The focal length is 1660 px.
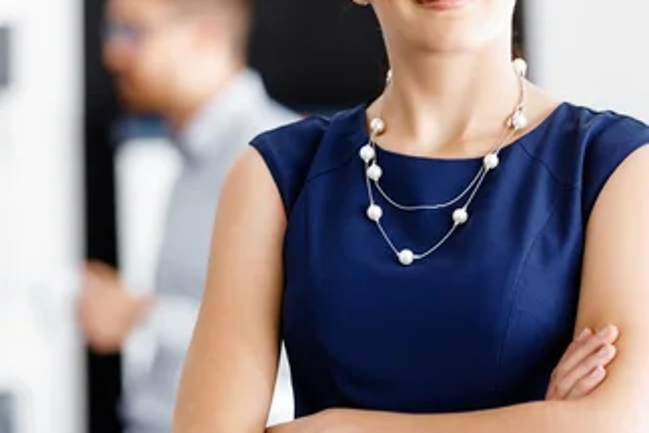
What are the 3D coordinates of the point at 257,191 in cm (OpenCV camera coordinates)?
(-8, -3, 186)

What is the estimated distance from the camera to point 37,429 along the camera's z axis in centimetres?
388

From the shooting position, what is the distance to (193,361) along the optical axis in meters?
1.84

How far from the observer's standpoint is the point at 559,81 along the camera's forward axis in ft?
13.2

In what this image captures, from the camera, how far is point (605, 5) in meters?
4.02

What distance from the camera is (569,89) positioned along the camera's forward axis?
13.2 ft

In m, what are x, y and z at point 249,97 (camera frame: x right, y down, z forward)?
(-0.18, -0.28, 3.89)

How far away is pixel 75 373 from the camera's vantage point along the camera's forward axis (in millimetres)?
3862

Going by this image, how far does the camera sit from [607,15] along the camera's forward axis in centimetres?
402

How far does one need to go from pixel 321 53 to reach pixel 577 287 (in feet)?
7.33

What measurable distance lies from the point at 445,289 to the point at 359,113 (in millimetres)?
286

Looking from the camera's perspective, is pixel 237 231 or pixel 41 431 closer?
pixel 237 231

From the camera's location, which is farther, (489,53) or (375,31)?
(375,31)

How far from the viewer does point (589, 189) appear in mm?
1755

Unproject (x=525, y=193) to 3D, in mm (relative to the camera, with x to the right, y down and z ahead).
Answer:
(211, -24, 1758)

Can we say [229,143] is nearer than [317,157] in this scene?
No

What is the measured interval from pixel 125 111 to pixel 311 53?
46 centimetres

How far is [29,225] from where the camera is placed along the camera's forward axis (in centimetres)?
385

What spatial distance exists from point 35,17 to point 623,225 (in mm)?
2395

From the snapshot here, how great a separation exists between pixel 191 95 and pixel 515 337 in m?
2.28

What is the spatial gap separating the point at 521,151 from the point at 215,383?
1.36ft
